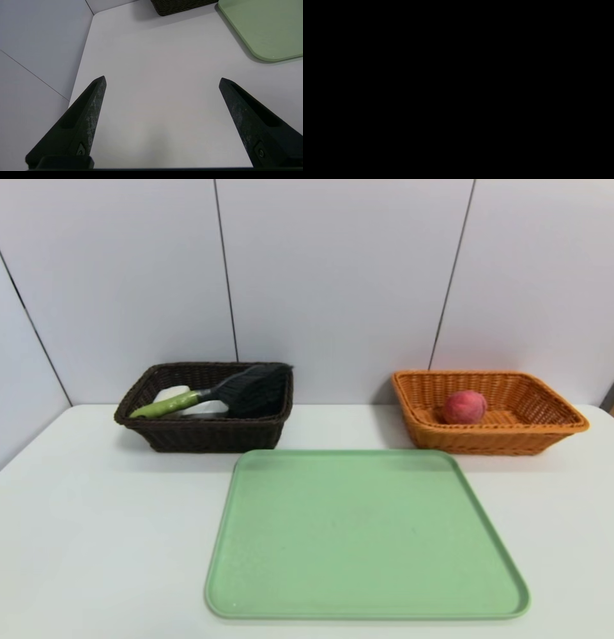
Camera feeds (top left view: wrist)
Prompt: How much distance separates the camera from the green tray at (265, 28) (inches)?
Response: around 13.6in

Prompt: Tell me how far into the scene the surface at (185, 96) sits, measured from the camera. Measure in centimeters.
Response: around 29.9cm

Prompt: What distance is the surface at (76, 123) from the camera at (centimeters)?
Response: around 7.6cm

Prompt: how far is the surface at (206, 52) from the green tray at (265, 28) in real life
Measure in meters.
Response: around 0.145m

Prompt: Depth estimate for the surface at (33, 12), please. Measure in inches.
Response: around 13.0in

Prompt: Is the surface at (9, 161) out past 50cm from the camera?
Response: no

